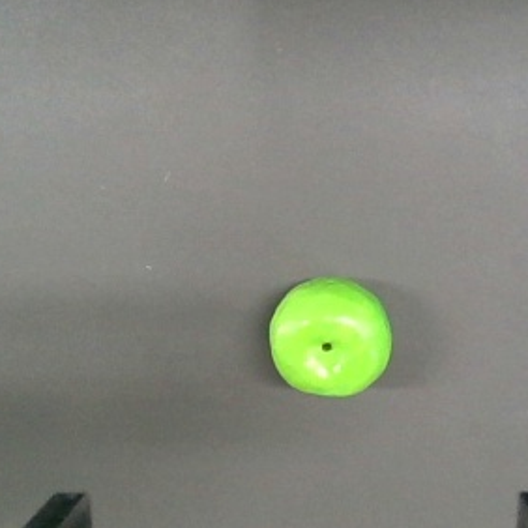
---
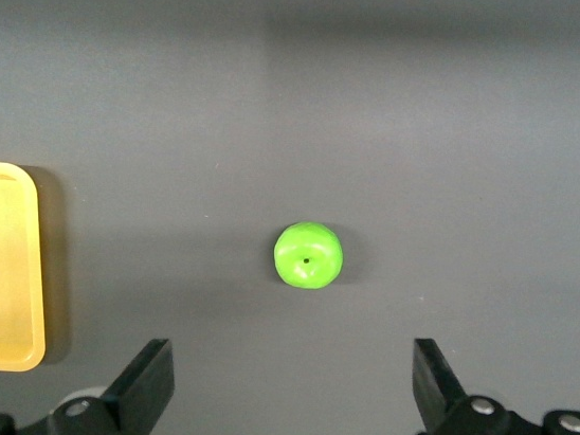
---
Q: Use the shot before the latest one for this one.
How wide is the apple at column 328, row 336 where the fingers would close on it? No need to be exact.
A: About 3 inches
